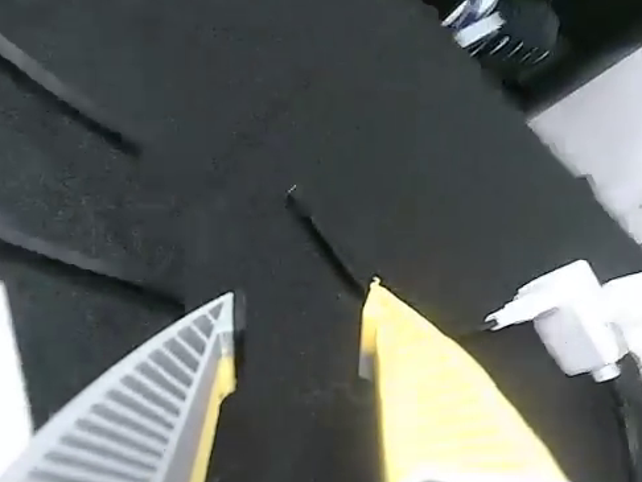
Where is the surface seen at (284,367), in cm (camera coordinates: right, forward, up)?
(-1.3, 21.2, -4.4)

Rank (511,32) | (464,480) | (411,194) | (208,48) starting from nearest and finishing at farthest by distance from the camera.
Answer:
(464,480), (208,48), (411,194), (511,32)

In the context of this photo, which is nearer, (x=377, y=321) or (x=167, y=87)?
(x=377, y=321)

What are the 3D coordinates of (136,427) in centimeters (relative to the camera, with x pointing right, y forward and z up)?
(-2.7, 8.9, -2.8)

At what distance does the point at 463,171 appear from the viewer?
338mm

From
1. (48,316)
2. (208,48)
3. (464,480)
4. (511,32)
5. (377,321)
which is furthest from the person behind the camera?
(511,32)

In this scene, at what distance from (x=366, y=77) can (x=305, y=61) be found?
0.136ft

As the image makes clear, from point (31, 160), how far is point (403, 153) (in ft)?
0.608

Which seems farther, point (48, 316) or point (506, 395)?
point (506, 395)

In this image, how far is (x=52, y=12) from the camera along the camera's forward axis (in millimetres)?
212

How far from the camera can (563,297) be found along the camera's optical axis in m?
0.302

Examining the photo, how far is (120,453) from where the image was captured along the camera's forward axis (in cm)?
8.4

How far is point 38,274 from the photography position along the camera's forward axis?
0.172m

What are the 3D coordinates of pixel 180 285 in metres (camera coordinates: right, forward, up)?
(-0.047, 0.199, -0.015)

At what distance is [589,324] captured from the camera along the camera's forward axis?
30.0cm

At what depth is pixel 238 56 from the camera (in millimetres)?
264

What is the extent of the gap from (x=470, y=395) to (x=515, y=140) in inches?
12.64

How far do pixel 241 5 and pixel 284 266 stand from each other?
0.133 metres

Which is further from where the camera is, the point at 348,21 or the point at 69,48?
the point at 348,21

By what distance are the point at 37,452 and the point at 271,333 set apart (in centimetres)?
13.4

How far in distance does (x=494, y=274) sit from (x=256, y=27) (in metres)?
0.171

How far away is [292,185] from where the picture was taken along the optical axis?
0.251 metres

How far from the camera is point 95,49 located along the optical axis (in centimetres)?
21.7
